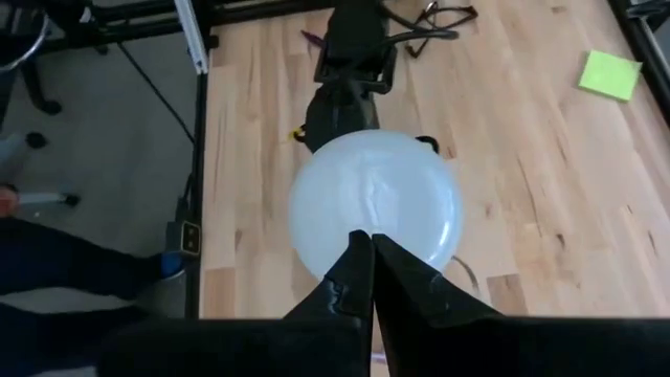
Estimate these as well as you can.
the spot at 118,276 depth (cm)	105.8
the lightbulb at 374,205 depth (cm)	17.2
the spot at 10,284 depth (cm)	75.1
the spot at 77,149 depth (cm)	144.5
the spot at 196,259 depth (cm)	48.9
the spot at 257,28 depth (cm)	63.5
